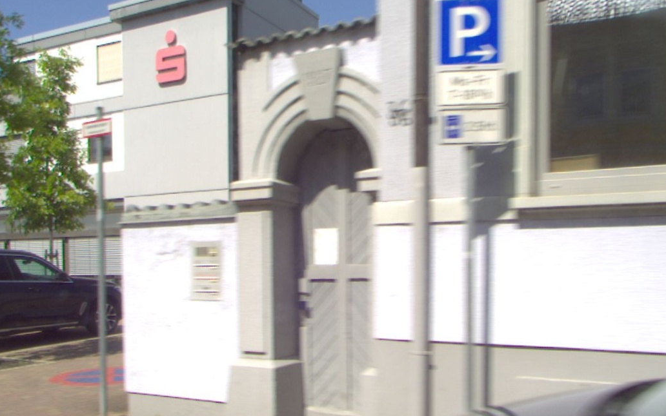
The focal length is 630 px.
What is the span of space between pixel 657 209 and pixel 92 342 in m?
10.5

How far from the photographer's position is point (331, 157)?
545 centimetres

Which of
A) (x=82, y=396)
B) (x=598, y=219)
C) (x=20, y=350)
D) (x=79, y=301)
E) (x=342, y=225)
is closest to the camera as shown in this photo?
(x=598, y=219)

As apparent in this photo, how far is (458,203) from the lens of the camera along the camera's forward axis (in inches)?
173

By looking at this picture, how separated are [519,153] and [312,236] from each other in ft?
6.64

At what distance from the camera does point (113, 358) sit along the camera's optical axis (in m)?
9.74

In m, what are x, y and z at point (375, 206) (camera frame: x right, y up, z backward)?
(0.32, 0.01, -4.75)

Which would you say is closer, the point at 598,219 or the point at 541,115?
the point at 598,219

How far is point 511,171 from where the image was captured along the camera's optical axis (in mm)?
4226

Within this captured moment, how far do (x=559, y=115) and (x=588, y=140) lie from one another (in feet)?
14.4

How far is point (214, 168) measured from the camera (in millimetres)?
19549

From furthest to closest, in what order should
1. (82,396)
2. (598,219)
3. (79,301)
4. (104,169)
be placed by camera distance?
1. (104,169)
2. (79,301)
3. (82,396)
4. (598,219)

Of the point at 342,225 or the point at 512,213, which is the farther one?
the point at 342,225

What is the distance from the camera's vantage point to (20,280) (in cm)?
1162

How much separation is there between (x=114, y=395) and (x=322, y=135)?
12.6ft

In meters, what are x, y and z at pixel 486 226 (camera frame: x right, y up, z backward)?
(1.05, -0.12, -4.33)

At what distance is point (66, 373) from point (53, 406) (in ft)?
7.00

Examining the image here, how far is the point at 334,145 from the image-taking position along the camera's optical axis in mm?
5500

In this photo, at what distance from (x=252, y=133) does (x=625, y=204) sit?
3.01 meters

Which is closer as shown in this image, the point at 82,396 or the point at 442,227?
the point at 442,227

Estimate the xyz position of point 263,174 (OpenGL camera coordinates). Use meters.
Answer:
(-0.58, 0.26, -5.38)

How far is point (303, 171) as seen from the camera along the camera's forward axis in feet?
18.4

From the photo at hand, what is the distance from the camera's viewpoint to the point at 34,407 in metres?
6.46
